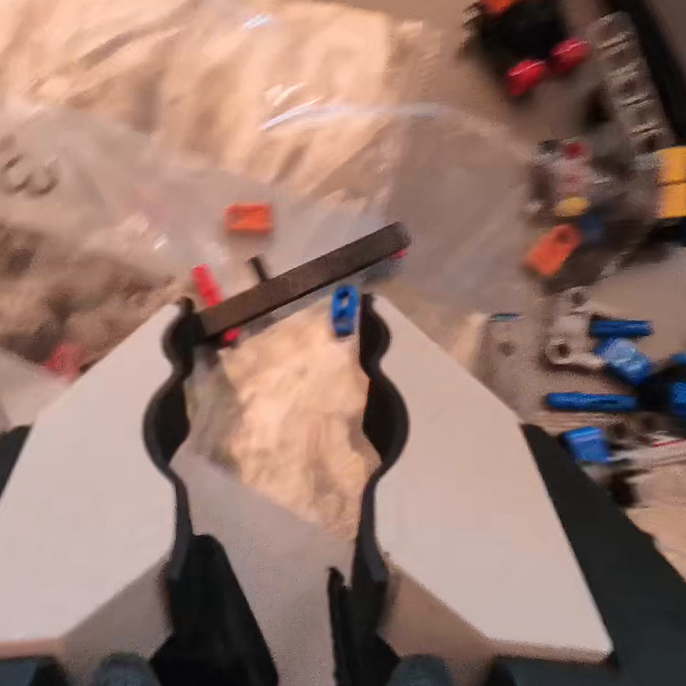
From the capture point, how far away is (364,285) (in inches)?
7.11

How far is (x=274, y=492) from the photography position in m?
0.163

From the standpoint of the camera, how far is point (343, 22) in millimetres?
194

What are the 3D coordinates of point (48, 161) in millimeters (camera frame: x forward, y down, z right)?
(168, -56, -92)

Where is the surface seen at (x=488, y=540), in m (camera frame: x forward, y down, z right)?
(0.075, 0.026, 0.018)

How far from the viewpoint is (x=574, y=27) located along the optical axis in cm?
19.5

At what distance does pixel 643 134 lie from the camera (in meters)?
0.171

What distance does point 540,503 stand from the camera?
82mm

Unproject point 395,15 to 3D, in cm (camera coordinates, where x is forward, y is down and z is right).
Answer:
(19.5, -10.7, 1.5)

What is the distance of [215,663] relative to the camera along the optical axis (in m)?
0.149

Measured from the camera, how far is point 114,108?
0.600ft

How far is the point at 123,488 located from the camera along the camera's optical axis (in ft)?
0.252
